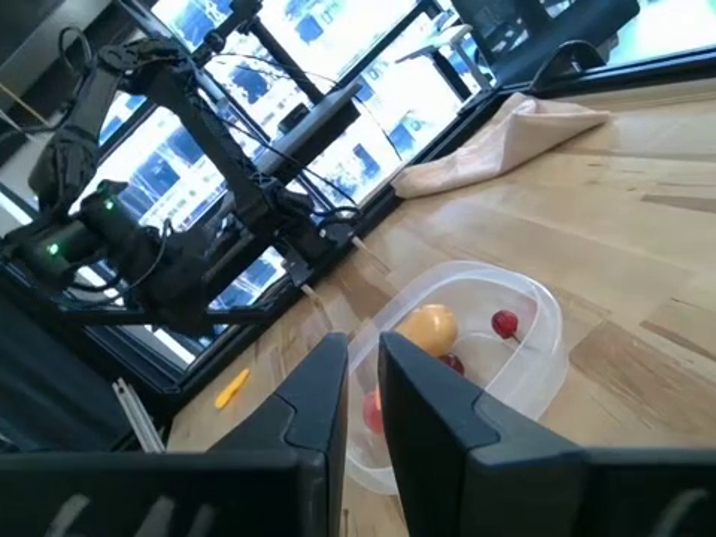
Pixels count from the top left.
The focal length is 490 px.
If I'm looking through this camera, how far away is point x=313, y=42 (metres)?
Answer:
3.305
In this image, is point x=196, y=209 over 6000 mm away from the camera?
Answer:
no
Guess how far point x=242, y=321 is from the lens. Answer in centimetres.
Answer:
76.0
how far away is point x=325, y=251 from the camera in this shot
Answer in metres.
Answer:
0.775
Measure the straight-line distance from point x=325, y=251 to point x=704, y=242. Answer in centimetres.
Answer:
52.7
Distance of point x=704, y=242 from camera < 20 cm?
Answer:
no
